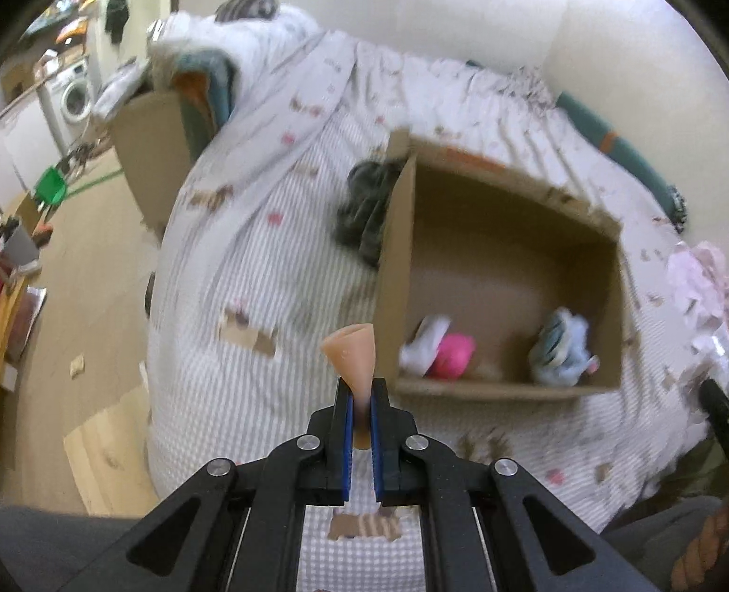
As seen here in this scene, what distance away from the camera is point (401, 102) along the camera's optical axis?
0.654 metres

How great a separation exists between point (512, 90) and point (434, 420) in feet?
5.281

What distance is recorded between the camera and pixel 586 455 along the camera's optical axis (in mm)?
239

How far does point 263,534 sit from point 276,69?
763mm

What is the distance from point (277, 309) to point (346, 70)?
771 mm

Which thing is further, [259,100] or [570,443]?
[259,100]

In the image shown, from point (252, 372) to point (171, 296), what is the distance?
16.6 centimetres

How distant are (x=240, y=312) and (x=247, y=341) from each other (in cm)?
3.5

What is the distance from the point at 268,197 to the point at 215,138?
0.587 ft

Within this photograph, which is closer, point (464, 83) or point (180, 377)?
point (180, 377)

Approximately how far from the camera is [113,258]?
82.0cm

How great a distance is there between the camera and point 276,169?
40.5cm

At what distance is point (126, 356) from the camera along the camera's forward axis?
66.4 cm

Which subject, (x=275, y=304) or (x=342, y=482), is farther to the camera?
(x=275, y=304)

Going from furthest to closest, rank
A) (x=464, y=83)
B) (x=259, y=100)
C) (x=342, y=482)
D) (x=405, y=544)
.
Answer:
(x=464, y=83)
(x=259, y=100)
(x=405, y=544)
(x=342, y=482)

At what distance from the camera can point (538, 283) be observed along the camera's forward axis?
1.096 ft

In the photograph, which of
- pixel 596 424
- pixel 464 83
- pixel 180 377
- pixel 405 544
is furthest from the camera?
pixel 464 83

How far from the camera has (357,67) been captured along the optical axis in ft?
2.333

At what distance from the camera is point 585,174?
0.690 m

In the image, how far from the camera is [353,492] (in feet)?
0.675

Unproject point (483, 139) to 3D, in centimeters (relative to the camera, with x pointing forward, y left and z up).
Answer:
(62.2, -30.5, 40.3)

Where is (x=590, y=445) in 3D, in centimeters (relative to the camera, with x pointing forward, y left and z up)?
(24.5, -28.6, -18.3)

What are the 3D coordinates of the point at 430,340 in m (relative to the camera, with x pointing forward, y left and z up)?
(0.270, -0.063, -0.042)
